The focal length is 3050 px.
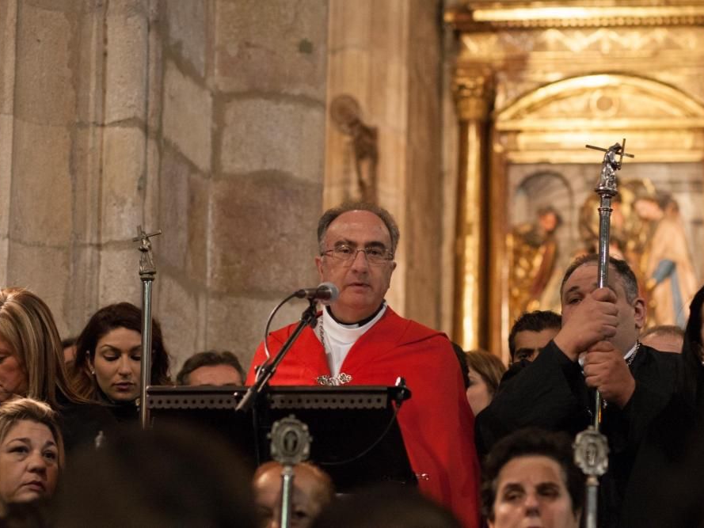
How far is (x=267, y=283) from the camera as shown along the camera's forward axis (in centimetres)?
1636

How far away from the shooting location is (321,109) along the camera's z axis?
55.5 ft

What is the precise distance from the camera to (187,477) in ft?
18.1

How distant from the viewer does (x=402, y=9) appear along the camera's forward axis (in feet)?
77.6

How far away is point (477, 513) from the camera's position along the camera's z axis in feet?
37.2

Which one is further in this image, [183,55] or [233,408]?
[183,55]

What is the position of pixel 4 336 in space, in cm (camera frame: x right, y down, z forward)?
(-134, 28, 1176)

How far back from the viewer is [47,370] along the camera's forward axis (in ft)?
38.7

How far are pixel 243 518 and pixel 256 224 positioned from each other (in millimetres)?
10879

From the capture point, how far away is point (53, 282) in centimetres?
1449

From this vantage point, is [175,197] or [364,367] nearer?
[364,367]

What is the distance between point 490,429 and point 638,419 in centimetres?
59

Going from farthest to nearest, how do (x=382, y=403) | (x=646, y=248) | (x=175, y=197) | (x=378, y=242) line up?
1. (x=646, y=248)
2. (x=175, y=197)
3. (x=378, y=242)
4. (x=382, y=403)

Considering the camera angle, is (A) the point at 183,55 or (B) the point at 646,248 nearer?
(A) the point at 183,55

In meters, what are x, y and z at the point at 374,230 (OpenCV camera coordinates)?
(0.09, -0.13, 11.97)

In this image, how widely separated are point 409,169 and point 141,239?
460 inches

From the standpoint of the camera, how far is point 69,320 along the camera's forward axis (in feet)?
47.7

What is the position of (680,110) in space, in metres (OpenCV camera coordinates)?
(2.71, -1.27, 25.08)

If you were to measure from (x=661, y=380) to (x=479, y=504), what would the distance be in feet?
2.65

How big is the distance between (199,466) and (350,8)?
17532mm

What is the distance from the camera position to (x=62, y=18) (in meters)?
14.8

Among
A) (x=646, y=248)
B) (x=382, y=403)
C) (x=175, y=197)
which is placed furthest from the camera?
(x=646, y=248)

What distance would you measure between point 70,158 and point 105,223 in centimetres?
38
